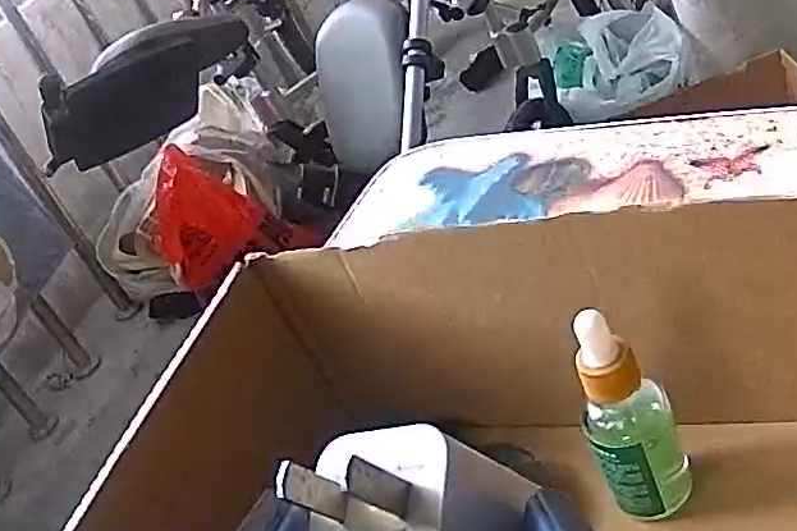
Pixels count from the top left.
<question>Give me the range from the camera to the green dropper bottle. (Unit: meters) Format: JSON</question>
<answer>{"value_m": 0.343}</answer>
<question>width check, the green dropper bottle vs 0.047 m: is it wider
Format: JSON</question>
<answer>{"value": false}</answer>
